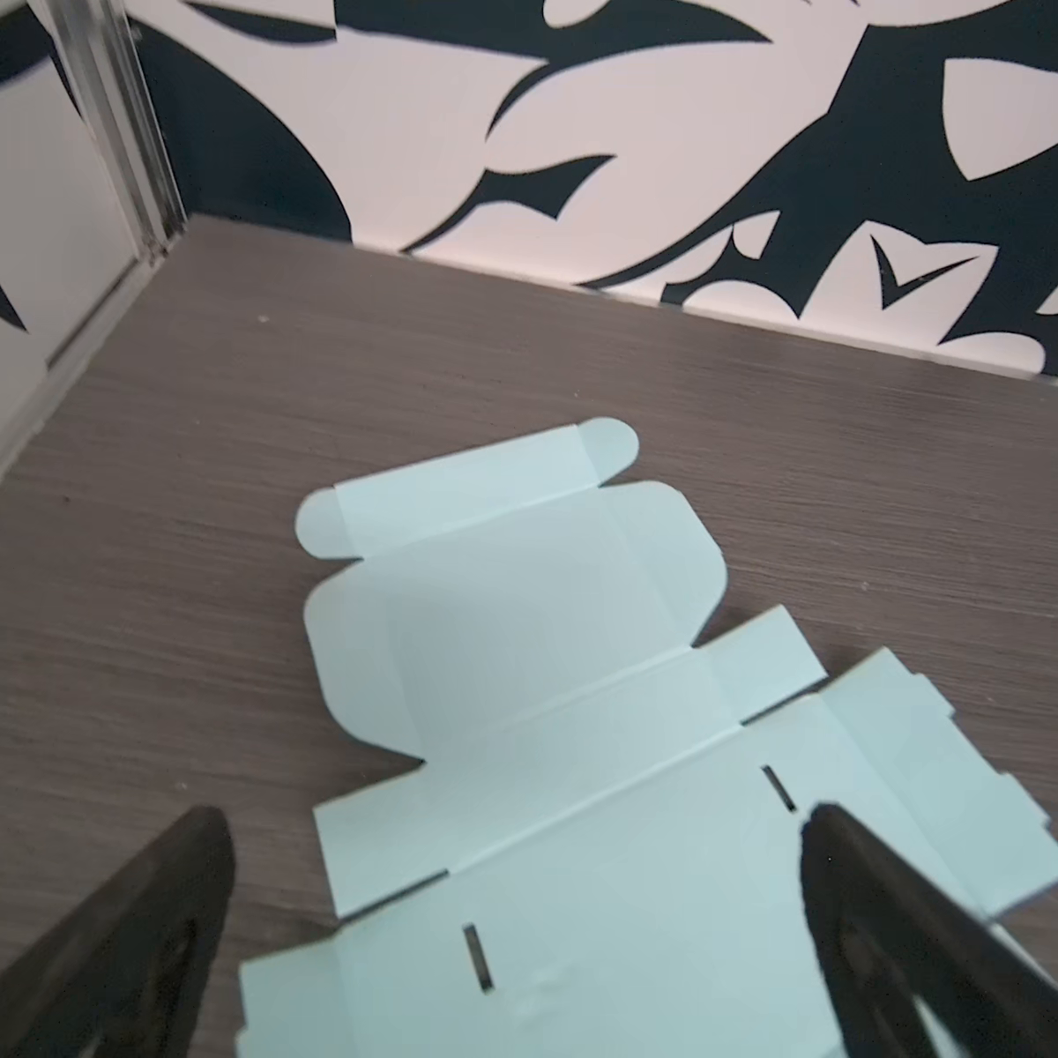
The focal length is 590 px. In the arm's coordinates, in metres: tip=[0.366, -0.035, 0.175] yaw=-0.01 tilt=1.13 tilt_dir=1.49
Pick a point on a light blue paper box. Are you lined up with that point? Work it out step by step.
Light blue paper box: at (589, 809)
Where the gripper would land, going straight down: (437, 929)
Offset right in the picture ≈ 0.062 m
Offset up in the picture ≈ 0.041 m
Picture right, in the arm's axes = (cos(yaw), sin(yaw)) = (cos(-0.01), sin(-0.01)) = (1.000, -0.010)
Picture up, in the arm's axes = (-sin(yaw), cos(yaw)) = (0.010, 1.000)
Move = offset right · picture right + offset up · picture up = 0.062 · (1.000, -0.010) + 0.041 · (0.010, 1.000) = (0.062, 0.040) m
New position = tip + move = (0.366, -0.035) + (0.062, 0.040) = (0.428, 0.005) m
Length of the move = √(0.062² + 0.040²) = 0.074 m
Lined up (within 0.02 m)? 0.074 ≥ 0.02, so no
